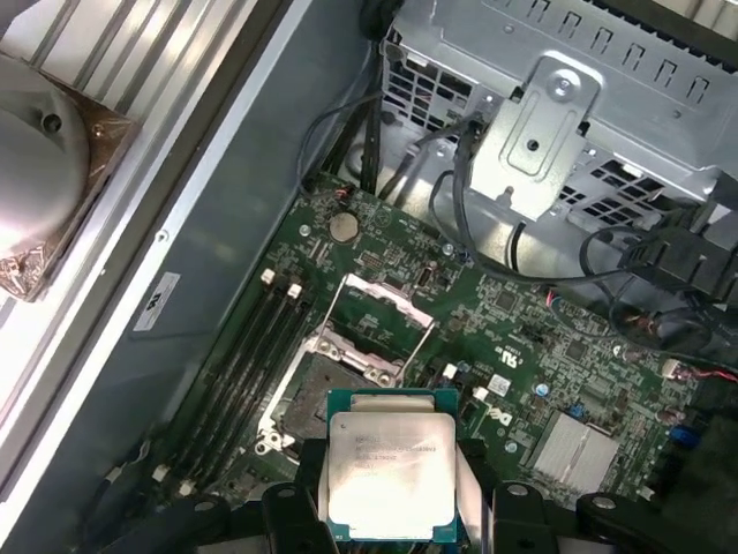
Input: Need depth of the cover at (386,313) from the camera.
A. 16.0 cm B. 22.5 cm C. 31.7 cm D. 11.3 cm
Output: C.
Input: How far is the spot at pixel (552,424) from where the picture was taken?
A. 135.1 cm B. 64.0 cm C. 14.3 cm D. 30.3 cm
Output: D.
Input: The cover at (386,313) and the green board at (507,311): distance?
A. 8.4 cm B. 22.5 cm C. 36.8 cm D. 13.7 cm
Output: A.
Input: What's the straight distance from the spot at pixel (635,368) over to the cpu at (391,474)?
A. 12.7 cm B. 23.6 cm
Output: B.
